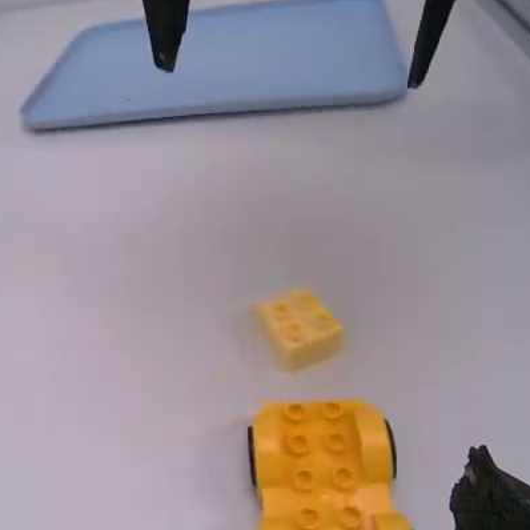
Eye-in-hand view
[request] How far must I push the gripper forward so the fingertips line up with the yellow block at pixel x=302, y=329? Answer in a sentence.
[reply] The fingertips would draw level with the yellow block at pixel x=302, y=329 after a forward move of 16.5 centimetres.
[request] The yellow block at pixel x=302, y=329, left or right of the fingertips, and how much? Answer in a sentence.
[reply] The side-to-side move that centers the gripper on the yellow block at pixel x=302, y=329 is 5.5 centimetres to the right.
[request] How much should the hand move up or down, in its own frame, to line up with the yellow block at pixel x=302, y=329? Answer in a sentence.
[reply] The gripper's vertical error to the yellow block at pixel x=302, y=329, expressed in its own frame, is 5.8 centimetres down.
